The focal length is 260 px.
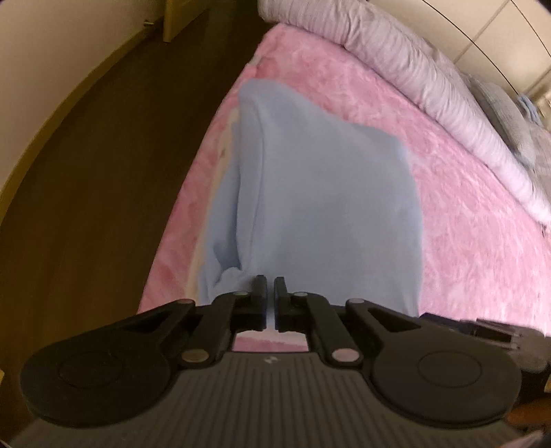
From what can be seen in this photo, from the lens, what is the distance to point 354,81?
471 mm

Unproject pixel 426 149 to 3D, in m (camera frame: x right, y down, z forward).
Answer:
(0.354, -0.173, 0.487)

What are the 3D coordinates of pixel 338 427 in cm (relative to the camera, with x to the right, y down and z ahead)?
(1.3, 3.9, 3.8)

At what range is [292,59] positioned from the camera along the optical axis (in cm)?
42.6

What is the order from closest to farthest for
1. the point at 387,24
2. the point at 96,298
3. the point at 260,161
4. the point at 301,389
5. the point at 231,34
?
the point at 301,389 < the point at 260,161 < the point at 387,24 < the point at 96,298 < the point at 231,34

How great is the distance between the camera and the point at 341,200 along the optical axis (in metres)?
0.214

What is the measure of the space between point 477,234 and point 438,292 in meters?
0.245

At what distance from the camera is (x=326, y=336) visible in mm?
70

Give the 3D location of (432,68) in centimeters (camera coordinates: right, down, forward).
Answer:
(40.9, -39.4, 46.2)

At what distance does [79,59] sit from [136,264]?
881mm

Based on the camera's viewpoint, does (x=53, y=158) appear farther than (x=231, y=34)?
No

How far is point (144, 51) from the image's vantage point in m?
1.021

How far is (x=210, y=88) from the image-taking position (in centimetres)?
104.4

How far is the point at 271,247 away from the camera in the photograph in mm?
173

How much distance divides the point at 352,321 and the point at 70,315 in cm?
90.1

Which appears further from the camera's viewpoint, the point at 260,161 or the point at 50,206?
the point at 50,206

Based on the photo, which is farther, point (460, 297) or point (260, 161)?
point (460, 297)

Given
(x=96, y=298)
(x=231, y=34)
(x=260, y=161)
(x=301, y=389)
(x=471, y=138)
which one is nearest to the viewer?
(x=301, y=389)

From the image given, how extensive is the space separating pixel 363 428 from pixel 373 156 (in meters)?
0.262

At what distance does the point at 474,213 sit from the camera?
1.557 feet

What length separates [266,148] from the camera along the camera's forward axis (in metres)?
0.197

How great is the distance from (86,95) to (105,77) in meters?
0.137

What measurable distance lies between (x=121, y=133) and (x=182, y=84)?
368mm
